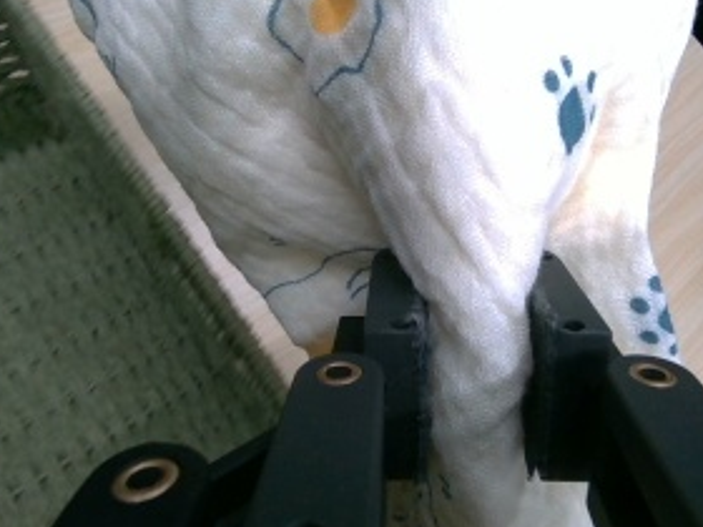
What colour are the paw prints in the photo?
The paw prints are blue.
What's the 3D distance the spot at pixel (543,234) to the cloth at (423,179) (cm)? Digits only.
2.2
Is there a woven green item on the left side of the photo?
Yes, there is.
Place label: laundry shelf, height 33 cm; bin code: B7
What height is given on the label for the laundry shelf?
33 cm.
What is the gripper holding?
A white patterned cloth.
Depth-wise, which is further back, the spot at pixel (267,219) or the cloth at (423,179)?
spot at pixel (267,219)
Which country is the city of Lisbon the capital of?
Lisbon is the capital of Portugal.
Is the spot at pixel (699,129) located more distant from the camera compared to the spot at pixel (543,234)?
Yes.
